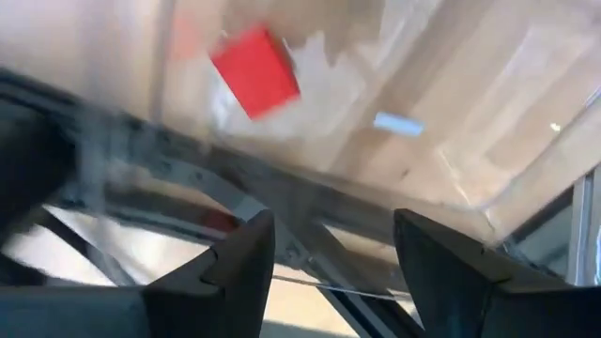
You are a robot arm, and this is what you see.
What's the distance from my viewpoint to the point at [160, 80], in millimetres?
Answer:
Approximately 171 mm
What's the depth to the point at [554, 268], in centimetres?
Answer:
Approximately 24.4 cm
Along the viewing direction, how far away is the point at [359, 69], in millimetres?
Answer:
Approximately 173 mm
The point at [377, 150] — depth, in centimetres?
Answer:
Approximately 20.6 cm
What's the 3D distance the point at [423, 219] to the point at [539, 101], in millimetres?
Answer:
Approximately 162 mm
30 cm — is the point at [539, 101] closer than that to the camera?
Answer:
Yes
